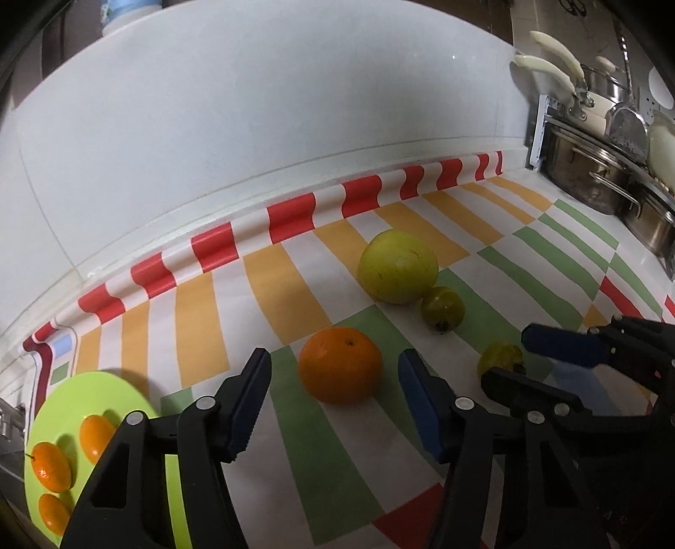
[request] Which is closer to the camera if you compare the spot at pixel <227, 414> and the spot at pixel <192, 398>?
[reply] the spot at pixel <227, 414>
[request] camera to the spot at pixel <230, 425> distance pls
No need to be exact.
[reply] 7 centimetres
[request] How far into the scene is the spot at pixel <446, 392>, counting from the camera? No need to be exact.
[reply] 8 centimetres
